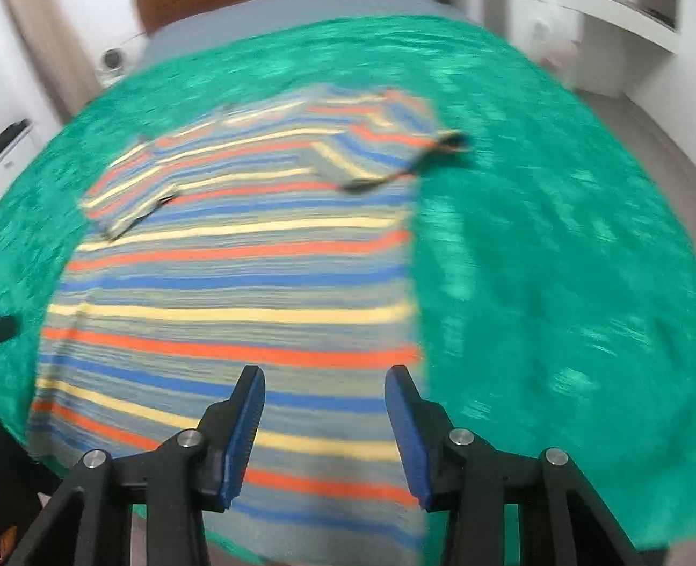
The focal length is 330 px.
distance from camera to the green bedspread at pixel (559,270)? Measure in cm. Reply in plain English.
Relative to the camera, the green bedspread at pixel (559,270) sits at a depth of 20.9 cm.

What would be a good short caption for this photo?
Striped shirt laid on a green bedspread

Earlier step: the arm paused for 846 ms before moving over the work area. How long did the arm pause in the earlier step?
846 ms

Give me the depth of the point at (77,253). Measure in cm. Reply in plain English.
The point at (77,253) sits 28.6 cm from the camera.

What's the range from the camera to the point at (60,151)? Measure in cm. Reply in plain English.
The point at (60,151) lies at roughly 57.9 cm from the camera.

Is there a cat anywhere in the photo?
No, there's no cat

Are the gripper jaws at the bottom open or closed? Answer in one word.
Open

